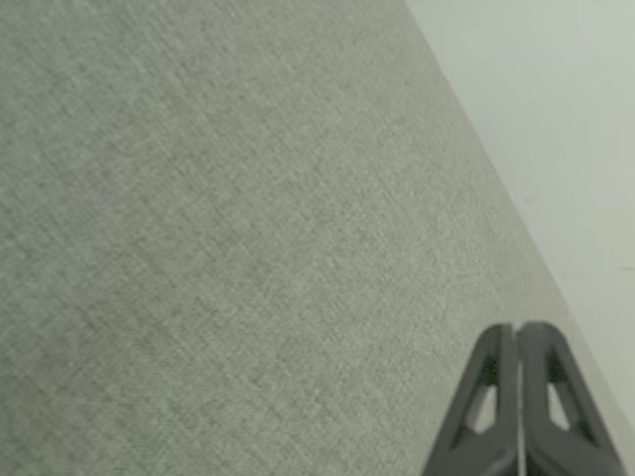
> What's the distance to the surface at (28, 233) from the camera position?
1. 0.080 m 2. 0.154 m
2
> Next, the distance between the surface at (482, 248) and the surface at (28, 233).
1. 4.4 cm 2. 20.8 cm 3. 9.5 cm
2
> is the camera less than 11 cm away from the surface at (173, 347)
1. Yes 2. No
2
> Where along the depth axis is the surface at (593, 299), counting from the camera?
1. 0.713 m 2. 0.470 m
1
